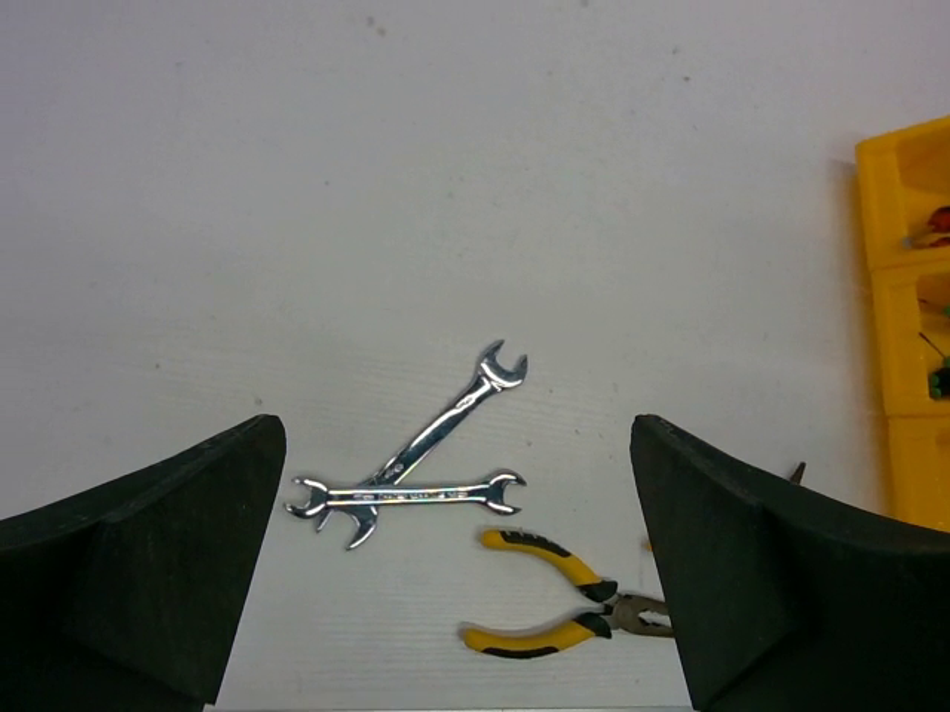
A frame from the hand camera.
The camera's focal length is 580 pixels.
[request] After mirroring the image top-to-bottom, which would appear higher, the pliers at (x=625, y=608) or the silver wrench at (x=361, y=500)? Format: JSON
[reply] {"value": "the pliers"}
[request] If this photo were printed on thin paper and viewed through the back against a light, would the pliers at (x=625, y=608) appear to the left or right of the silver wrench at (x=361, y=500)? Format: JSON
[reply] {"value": "left"}
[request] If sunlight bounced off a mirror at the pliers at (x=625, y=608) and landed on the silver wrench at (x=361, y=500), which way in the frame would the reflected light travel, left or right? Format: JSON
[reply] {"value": "left"}
